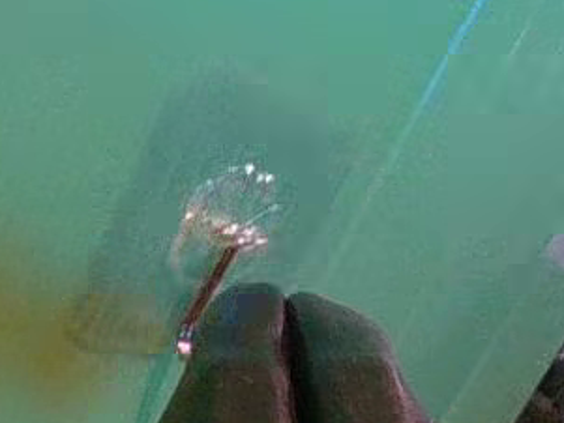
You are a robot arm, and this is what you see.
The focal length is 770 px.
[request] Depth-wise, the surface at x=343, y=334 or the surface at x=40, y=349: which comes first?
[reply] the surface at x=343, y=334
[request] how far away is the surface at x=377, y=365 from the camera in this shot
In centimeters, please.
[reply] approximately 7.7 cm
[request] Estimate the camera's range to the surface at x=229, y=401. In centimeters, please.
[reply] approximately 6.8 cm
